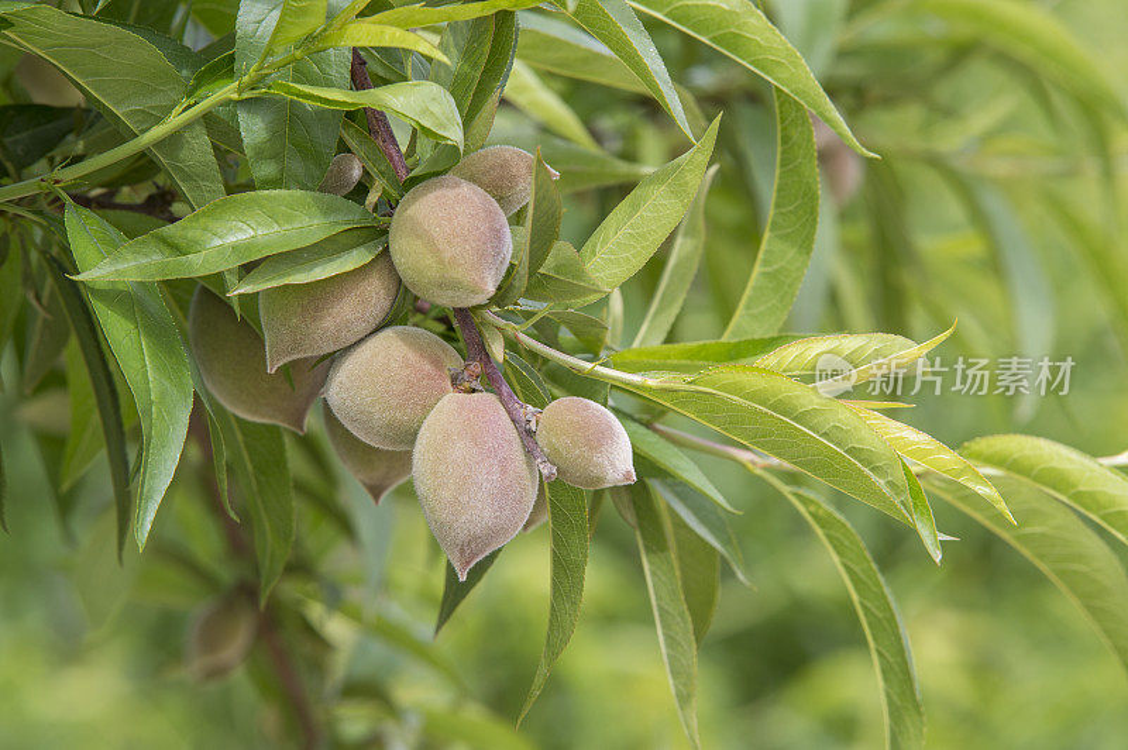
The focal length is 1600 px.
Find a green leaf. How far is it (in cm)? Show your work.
Pixel: (138, 360)
Edge pixels: (93, 213), (144, 543)
Span in the image = sqrt((144 - 93)**2 + (543 - 213)**2) = 334 px
Physical span ~ 7.9 cm
Distance = focal length * physical span / span in the image = 1600 * 7.9 / 334 = 37.8 cm
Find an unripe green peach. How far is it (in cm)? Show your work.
Pixel: (473, 477)
Edge pixels: (464, 580), (467, 394)
Span in the image = sqrt((467 - 464)**2 + (580 - 394)**2) = 186 px
Physical span ~ 4.3 cm
Distance = focal length * physical span / span in the image = 1600 * 4.3 / 186 = 37.0 cm
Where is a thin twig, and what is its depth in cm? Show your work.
Pixel: (502, 389)
Edge pixels: (456, 308), (552, 480)
Span in the image = sqrt((552 - 456)**2 + (480 - 308)**2) = 197 px
Physical span ~ 4.8 cm
Distance = focal length * physical span / span in the image = 1600 * 4.8 / 197 = 39.0 cm
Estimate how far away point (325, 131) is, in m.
0.38
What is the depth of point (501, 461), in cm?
37.4
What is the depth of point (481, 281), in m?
0.38
